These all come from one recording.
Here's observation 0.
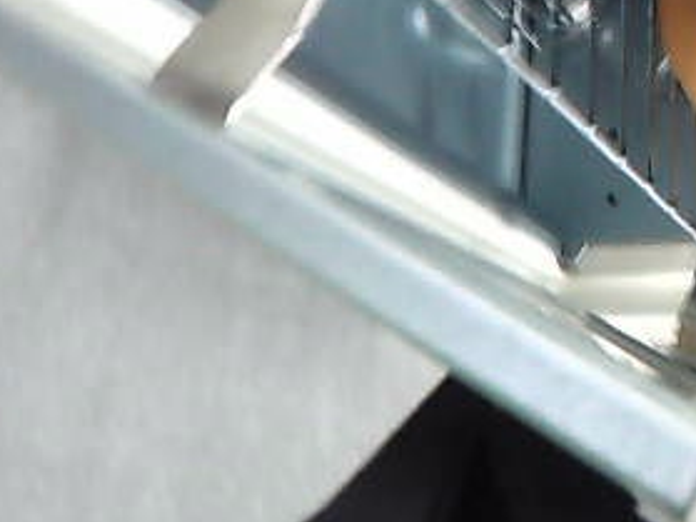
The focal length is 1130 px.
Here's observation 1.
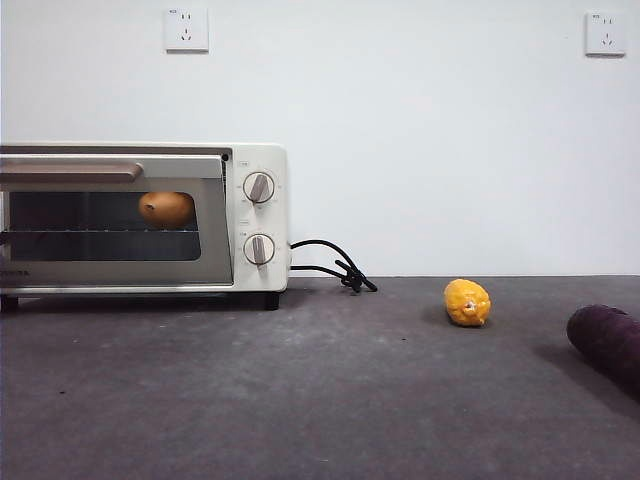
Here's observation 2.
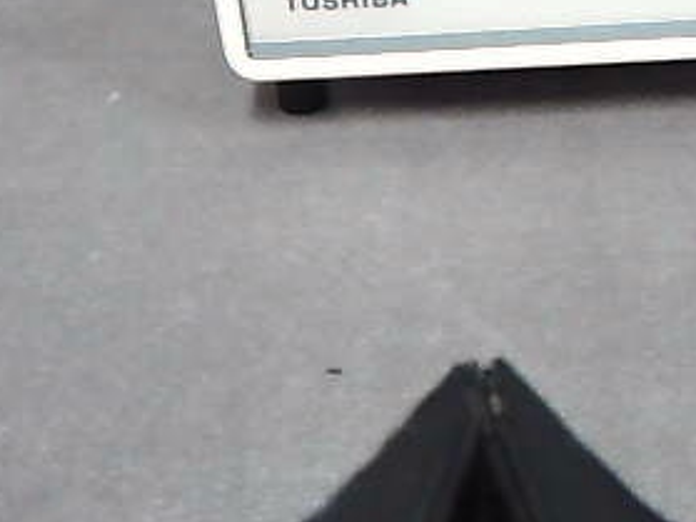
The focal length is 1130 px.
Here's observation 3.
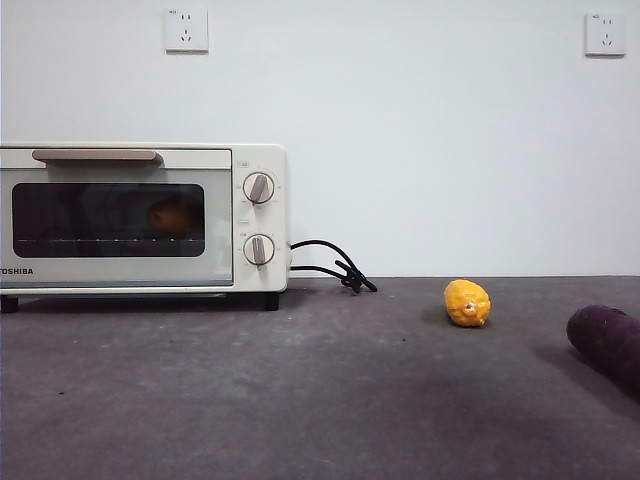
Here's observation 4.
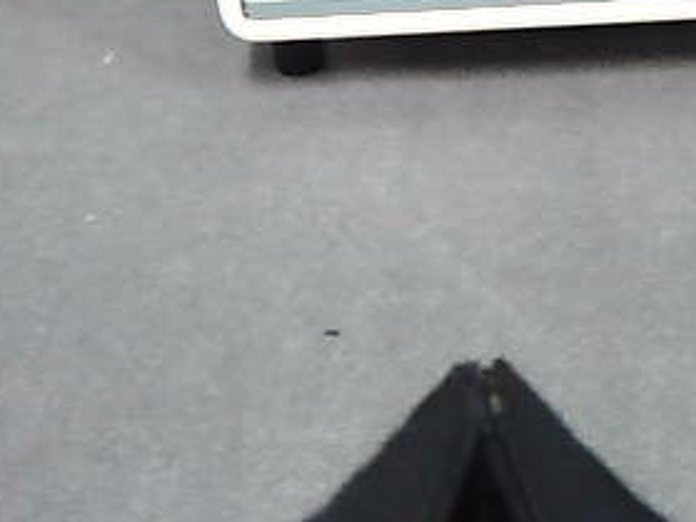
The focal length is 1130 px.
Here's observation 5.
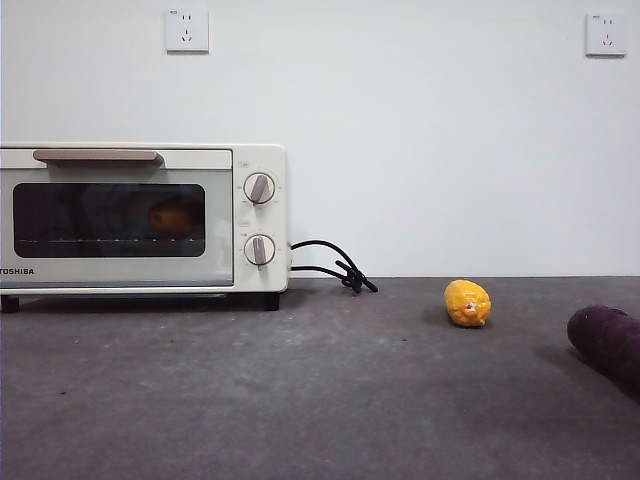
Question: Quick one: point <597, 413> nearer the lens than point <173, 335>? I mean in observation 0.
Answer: Yes.

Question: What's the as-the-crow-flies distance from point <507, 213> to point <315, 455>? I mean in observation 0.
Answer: About 9.6 cm.

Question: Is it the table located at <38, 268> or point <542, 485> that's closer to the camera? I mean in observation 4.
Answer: Point <542, 485>.

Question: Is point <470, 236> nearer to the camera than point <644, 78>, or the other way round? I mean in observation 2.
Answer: Point <470, 236>.

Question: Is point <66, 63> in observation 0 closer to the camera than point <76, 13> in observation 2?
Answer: Yes.

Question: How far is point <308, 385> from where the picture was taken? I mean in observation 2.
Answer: About 30.7 cm.

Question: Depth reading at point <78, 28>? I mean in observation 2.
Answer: About 50.1 cm.

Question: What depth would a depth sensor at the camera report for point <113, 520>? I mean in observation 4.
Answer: About 26.8 cm.

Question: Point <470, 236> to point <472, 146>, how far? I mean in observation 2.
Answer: About 5.3 cm.

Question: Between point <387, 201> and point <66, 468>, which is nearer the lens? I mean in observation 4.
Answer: Point <66, 468>.

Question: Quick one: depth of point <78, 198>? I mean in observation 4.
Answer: About 37.0 cm.

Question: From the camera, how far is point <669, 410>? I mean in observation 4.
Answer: About 27.1 cm.

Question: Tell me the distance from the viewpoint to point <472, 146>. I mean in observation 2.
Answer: About 39.2 cm.

